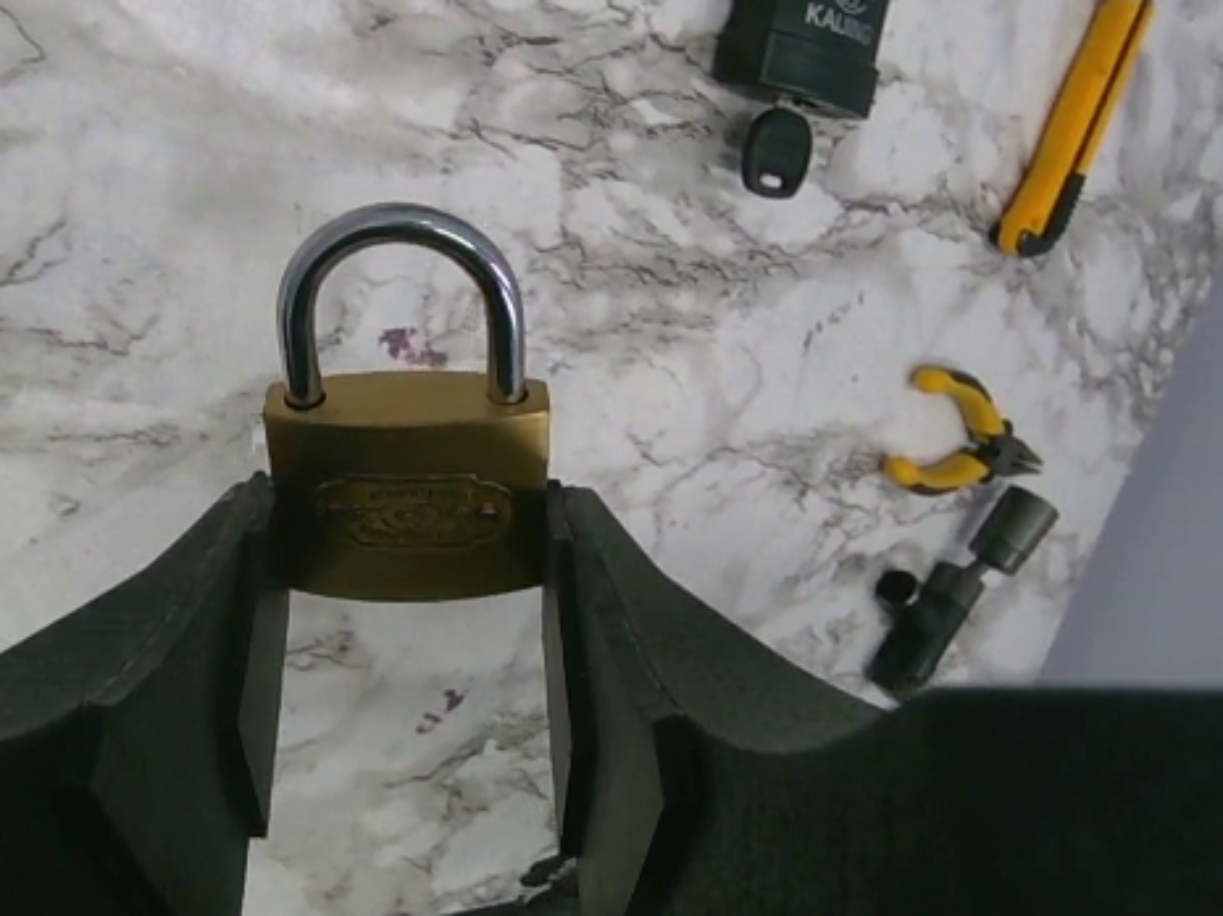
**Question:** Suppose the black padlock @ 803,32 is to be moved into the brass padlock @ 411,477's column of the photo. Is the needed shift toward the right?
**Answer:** No

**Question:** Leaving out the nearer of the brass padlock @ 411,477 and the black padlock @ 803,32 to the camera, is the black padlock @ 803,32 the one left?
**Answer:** Yes

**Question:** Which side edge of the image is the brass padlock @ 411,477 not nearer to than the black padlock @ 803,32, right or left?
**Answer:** Right

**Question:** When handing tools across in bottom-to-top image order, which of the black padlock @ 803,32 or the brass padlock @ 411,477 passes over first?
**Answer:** The brass padlock

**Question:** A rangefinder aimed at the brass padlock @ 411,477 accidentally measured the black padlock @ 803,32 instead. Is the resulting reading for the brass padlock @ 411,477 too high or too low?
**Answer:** Too high

